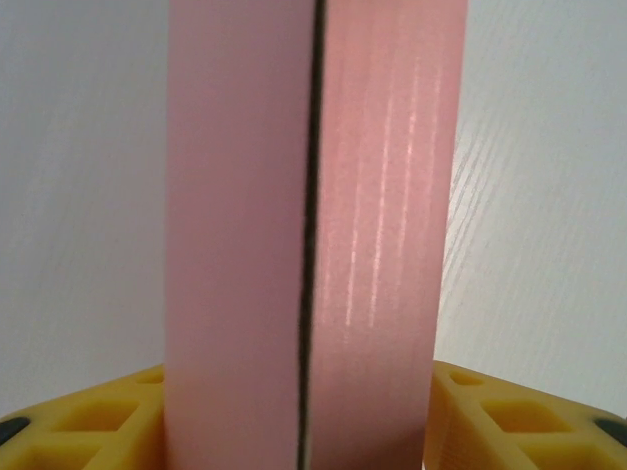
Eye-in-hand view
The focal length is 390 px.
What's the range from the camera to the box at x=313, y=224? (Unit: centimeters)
5.3 centimeters.

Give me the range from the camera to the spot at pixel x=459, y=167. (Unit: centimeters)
18.0 centimeters.

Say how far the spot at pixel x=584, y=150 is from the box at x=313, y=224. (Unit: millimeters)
197 millimeters.

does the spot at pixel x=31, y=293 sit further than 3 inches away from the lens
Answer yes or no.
Yes.

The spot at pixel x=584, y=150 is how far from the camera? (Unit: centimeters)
19.2 centimeters.

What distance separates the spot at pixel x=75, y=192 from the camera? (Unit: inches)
6.0 inches.

